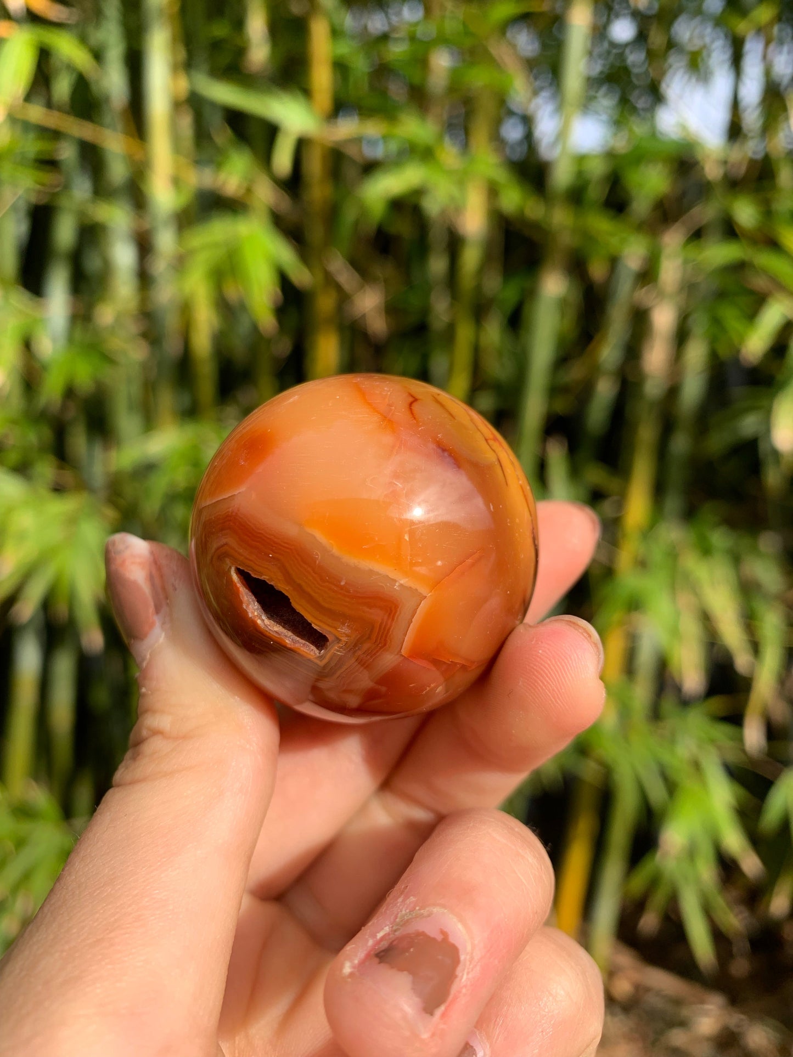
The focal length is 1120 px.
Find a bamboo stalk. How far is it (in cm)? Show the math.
Pixel: (619, 629)
Edges: (599, 962), (673, 227)
Size in the image = sqrt((673 - 599)**2 + (962 - 227)**2) = 739 px
True size ~ 118.1 cm
Depth = focal length * true size / size in the image = 1120 * 118.1 / 739 = 179.0 cm
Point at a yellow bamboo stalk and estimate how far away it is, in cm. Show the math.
Pixel: (471, 248)
Edges: (460, 399), (483, 88)
Size in the image = sqrt((483 - 460)**2 + (399 - 88)**2) = 312 px
True size ~ 47.3 cm
Depth = focal length * true size / size in the image = 1120 * 47.3 / 312 = 169.8 cm
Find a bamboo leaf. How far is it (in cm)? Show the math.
Pixel: (261, 103)
Edges: (190, 80), (321, 123)
Size in the image = sqrt((321 - 190)**2 + (123 - 80)**2) = 138 px
True size ~ 18.5 cm
Depth = focal length * true size / size in the image = 1120 * 18.5 / 138 = 150.1 cm
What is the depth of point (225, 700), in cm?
101.0
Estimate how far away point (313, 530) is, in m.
0.914
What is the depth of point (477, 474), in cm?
95.7
